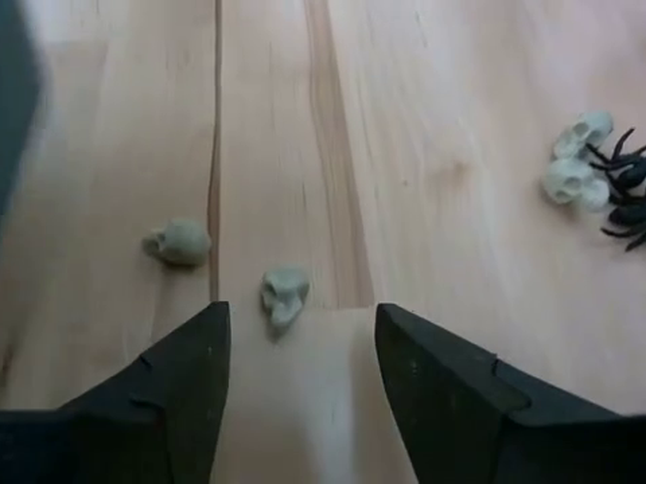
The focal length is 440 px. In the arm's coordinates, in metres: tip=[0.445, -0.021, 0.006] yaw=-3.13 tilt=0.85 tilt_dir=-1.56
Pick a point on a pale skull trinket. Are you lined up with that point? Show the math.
Pale skull trinket: at (285, 296)
Spot straight below the gripper: (302, 332)
Error right in the picture ≈ -0.005 m
Error up in the picture ≈ 0.009 m
Picture right, in the arm's axes = (cos(yaw), sin(yaw)) = (cos(-3.13), sin(-3.13)) = (-1.000, -0.012)
Picture up, in the arm's axes = (-sin(yaw), cos(yaw)) = (0.012, -1.000)
Move = error right · picture right + error up · picture up = -0.005 · (-1.000, -0.012) + 0.009 · (0.012, -1.000) = (0.005, -0.009) m
Goal = tip + move = (0.445, -0.021) + (0.005, -0.009) = (0.450, -0.030) m
Distance to move = √(0.005² + (-0.009)²) = 0.010 m
Lined up (within 0.02 m)? 0.010 < 0.02, so yes
